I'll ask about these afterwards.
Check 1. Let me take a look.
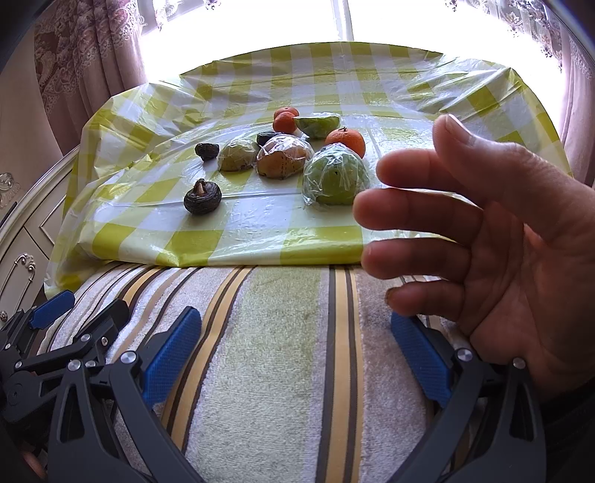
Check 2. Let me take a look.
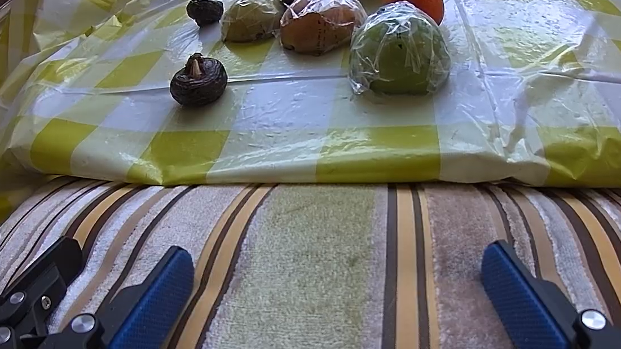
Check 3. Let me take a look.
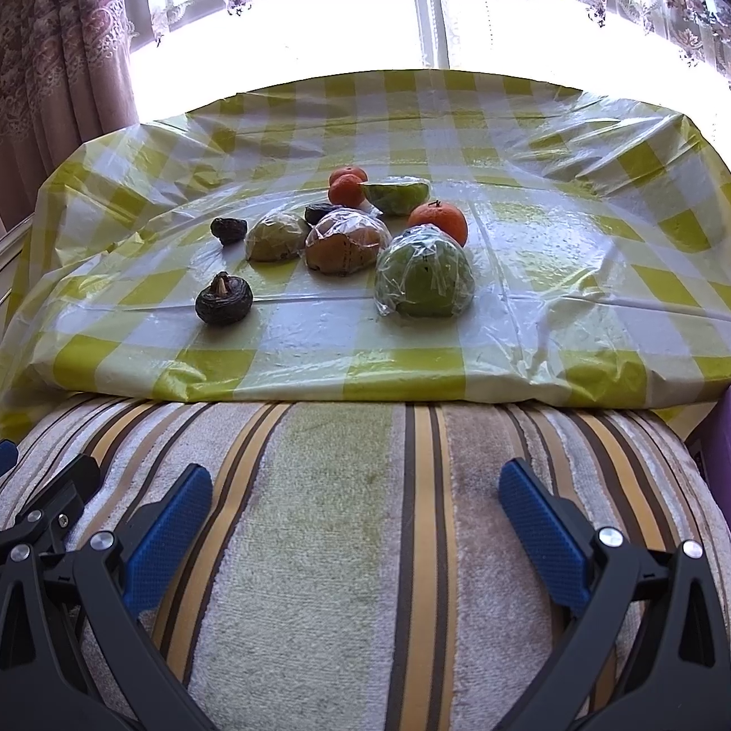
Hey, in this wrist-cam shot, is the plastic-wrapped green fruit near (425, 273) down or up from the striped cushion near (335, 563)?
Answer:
Up.
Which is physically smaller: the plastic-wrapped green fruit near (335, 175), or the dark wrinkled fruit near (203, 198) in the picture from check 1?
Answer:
The dark wrinkled fruit.
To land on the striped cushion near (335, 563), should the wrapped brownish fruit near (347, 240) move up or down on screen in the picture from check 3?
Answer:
Down.
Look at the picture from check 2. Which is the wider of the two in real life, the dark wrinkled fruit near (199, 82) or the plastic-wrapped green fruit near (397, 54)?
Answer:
The plastic-wrapped green fruit.
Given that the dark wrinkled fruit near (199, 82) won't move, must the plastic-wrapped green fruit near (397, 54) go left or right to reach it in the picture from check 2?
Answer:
Left.
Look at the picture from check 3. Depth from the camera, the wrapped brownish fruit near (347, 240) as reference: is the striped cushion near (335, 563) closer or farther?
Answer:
Closer.
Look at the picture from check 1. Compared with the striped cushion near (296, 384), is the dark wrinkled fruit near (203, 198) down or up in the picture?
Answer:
Up.
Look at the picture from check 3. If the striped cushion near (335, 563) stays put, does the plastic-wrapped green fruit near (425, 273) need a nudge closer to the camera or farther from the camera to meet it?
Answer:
Closer.
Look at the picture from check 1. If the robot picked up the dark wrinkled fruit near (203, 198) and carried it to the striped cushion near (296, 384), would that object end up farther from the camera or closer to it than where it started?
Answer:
Closer.
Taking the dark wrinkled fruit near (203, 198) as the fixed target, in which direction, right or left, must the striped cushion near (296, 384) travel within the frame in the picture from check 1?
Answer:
Left.
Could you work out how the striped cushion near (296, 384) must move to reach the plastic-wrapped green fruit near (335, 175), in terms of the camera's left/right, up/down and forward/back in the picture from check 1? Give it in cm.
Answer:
Right: 3.2 centimeters / up: 11.8 centimeters / forward: 9.2 centimeters.
